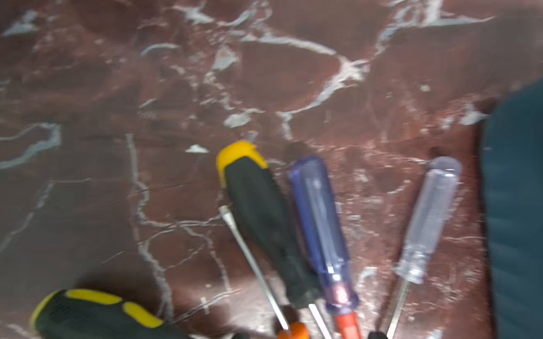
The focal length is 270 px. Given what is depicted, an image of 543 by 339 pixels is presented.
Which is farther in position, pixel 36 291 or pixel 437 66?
pixel 437 66

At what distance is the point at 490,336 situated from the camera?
0.537 feet

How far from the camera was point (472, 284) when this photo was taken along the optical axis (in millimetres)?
165

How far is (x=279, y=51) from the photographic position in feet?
0.533

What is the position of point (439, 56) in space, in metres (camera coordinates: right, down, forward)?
(0.111, -0.070, 0.172)

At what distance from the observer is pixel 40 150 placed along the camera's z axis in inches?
5.88

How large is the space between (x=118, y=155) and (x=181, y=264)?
6.1 centimetres

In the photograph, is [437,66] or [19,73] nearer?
[19,73]

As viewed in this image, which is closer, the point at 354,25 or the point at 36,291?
the point at 36,291

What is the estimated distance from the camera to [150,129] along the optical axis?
15.4 cm

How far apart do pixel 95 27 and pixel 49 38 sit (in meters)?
0.021

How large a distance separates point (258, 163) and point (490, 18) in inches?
7.40

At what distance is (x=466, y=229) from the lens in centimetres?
16.6

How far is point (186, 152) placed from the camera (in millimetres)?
155

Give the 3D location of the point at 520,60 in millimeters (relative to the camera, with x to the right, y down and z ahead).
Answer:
(177, -73, 177)

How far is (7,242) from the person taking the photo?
0.479 feet

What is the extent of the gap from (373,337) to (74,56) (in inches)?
7.06

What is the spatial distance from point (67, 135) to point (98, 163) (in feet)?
0.061

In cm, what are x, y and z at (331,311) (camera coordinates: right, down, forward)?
(3.3, 7.3, 14.2)

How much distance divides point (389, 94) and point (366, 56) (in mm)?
26

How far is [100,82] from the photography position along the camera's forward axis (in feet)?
0.504
